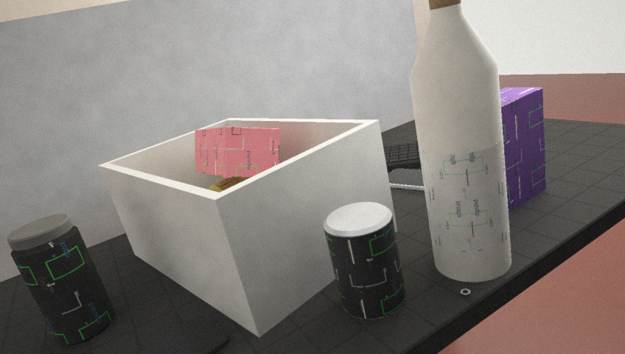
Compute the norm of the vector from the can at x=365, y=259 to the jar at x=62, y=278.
0.361 meters

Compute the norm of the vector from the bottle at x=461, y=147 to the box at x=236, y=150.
0.298 meters

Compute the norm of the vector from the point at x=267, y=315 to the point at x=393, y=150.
0.541 meters

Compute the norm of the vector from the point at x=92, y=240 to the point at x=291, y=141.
0.500 meters

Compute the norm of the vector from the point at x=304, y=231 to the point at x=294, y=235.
0.016 meters

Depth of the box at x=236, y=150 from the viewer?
0.581 meters

